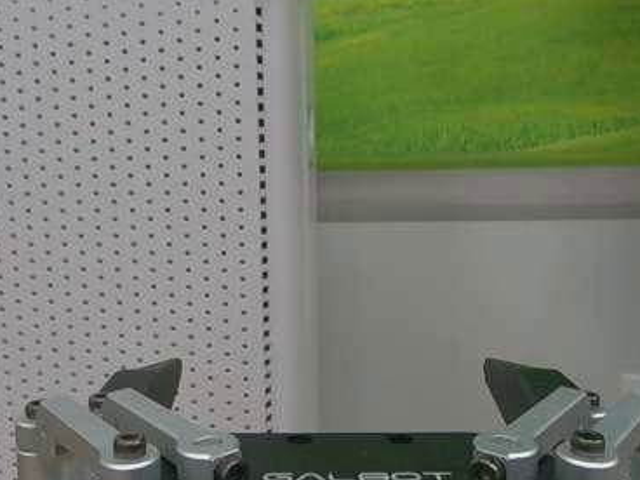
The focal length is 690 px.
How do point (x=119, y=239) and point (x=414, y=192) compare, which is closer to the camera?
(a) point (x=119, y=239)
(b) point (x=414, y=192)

(a) point (x=119, y=239)

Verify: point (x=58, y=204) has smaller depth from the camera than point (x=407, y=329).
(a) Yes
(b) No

(a) Yes

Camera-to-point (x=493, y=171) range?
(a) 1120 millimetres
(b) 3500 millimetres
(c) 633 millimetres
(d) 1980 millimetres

(a) 1120 millimetres

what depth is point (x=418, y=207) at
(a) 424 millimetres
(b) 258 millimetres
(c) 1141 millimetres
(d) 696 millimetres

(c) 1141 millimetres

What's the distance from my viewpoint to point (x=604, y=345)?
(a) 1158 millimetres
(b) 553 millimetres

(a) 1158 millimetres

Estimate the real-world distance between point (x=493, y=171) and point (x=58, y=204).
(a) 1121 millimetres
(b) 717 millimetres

(b) 717 millimetres

